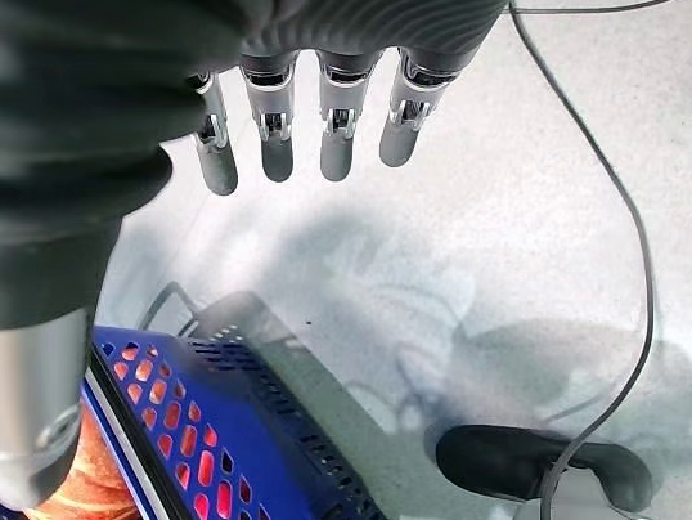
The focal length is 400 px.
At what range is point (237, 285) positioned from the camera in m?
0.708

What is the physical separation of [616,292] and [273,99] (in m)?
0.511

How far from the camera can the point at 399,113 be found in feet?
0.495

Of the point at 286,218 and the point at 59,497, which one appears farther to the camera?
the point at 286,218

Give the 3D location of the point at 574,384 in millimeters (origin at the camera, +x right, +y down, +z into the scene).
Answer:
(262, 145, 509)

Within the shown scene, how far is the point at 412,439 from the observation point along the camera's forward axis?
553 mm

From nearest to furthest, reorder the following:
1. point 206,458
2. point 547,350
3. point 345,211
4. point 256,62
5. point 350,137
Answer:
point 256,62 < point 350,137 < point 206,458 < point 547,350 < point 345,211

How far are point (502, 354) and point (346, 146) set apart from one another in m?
0.445

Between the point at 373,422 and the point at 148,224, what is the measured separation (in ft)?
1.996

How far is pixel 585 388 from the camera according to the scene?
0.505 metres

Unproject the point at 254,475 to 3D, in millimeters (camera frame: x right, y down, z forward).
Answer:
(-75, 175, 324)

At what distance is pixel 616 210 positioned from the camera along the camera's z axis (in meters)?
0.529

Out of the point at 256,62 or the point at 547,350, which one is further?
the point at 547,350

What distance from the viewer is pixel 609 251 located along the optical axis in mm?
524

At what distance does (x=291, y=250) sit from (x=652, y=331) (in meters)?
0.476

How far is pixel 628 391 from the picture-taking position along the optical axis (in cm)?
49.1

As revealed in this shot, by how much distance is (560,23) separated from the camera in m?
0.600

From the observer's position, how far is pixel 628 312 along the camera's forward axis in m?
0.506

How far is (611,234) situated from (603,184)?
63mm

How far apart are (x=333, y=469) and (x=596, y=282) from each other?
0.375 m

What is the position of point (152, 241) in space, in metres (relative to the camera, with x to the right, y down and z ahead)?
(-0.406, -0.039, 0.822)

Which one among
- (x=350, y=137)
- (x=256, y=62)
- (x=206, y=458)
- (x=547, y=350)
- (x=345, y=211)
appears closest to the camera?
(x=256, y=62)

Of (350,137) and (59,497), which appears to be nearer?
(350,137)
